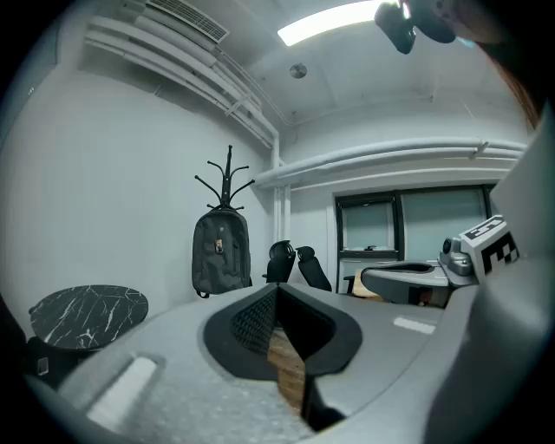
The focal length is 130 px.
Operator: Point (270, 178) and point (309, 256): which one is nearer to the camera? Return JSON.
Robot: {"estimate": "point (309, 256)"}
Operator: Tell me the distance from the camera to point (317, 196). Answer in m. Return JSON.
Robot: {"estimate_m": 1.85}
Operator: how far is point (381, 225) from point (398, 192) in real life
Answer in m. Return JSON.
Robot: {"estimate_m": 0.55}
Operator: Which object has the greater depth, point (381, 225) or point (183, 297)? Return JSON.
Robot: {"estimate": "point (381, 225)"}
Operator: I'd like the distance from the camera to point (398, 192). Answer in m. Return JSON.
Robot: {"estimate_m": 1.43}
Operator: Along the viewing direction, how far away is point (265, 126)? Answer in m. Return JSON.
Robot: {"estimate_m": 1.61}
